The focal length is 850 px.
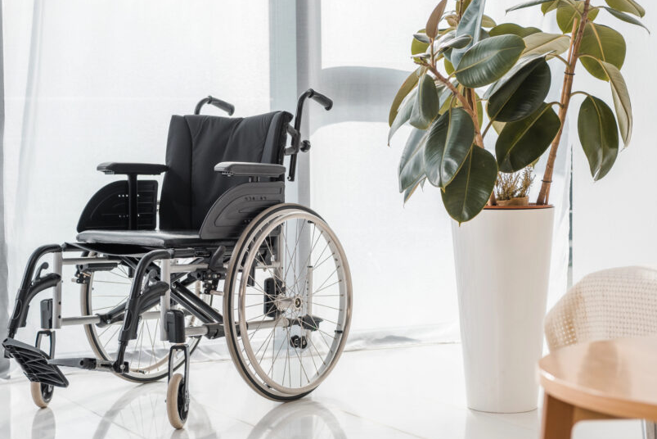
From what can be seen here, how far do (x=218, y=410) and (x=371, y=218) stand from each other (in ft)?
3.94

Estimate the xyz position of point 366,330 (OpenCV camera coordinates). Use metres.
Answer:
(0.15, 0.44, 3.37)

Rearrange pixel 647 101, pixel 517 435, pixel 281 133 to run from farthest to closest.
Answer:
pixel 647 101, pixel 281 133, pixel 517 435

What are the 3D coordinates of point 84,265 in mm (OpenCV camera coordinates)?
(-722, 137, 2504)

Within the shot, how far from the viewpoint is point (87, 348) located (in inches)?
115

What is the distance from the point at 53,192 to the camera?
2.87 metres

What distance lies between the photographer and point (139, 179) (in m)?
2.81

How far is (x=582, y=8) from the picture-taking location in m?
2.41

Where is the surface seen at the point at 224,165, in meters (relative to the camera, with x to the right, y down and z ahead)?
(-0.28, -0.15, 2.31)

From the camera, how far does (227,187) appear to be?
8.64 feet

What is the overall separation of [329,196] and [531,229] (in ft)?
3.61

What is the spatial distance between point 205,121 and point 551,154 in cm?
109

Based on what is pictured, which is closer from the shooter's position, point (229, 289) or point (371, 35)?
point (229, 289)

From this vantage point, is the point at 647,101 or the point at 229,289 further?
the point at 647,101

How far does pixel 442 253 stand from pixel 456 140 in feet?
4.61

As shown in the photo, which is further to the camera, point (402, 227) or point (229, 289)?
point (402, 227)

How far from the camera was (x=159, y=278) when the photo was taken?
93.2 inches

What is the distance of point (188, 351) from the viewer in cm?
222

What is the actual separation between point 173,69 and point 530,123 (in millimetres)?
1336

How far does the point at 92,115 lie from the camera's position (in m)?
2.91

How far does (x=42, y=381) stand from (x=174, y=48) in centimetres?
136

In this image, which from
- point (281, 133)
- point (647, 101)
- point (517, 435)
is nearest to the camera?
point (517, 435)

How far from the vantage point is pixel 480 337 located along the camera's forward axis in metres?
2.40
